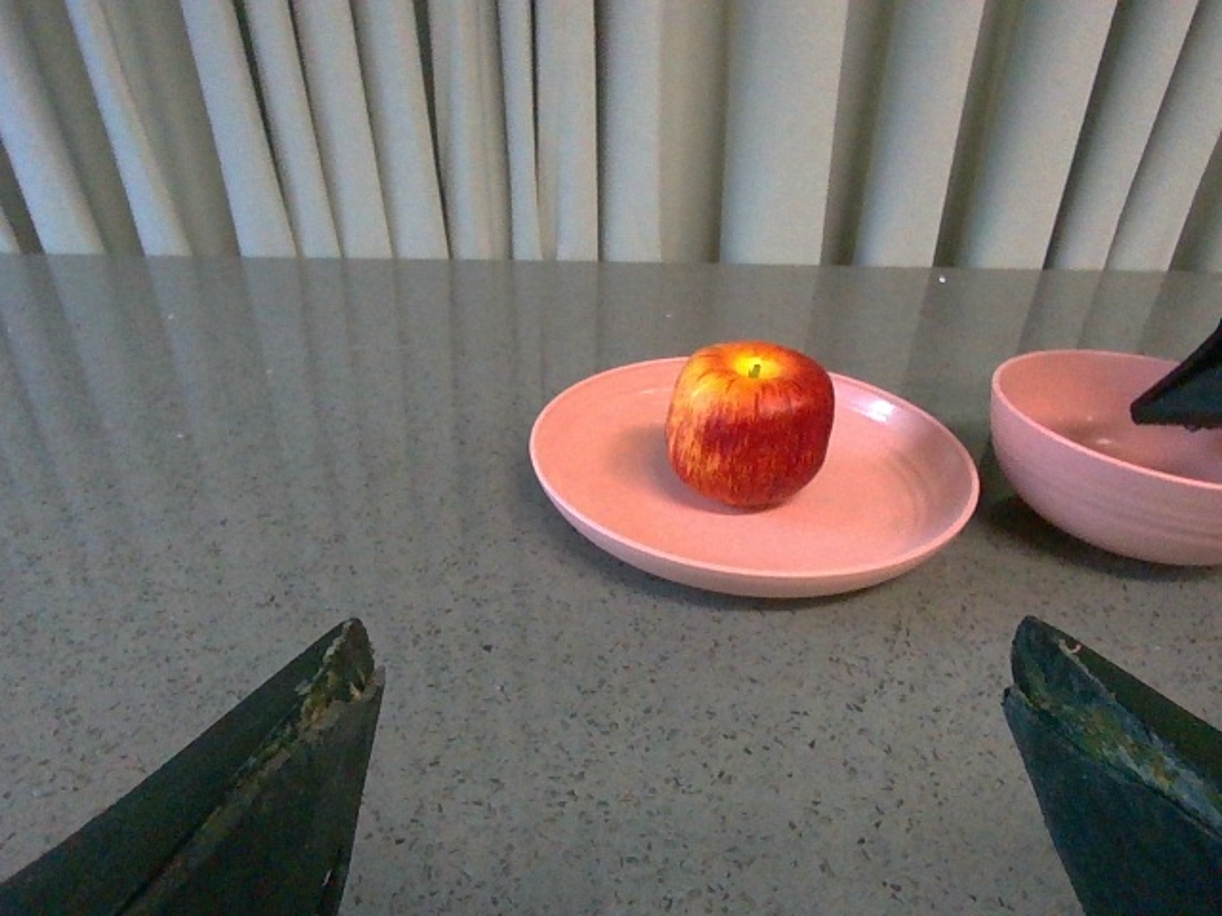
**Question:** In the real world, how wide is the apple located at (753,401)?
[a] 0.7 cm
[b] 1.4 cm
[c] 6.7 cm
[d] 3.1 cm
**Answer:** c

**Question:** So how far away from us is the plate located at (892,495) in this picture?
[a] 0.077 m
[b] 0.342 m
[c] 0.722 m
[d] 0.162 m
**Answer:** b

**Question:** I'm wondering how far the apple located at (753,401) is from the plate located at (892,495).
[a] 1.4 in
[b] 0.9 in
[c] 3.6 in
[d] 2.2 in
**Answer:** c

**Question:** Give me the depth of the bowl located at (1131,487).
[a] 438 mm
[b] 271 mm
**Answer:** b

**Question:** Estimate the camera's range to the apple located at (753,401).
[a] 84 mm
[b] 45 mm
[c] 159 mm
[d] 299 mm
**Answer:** d

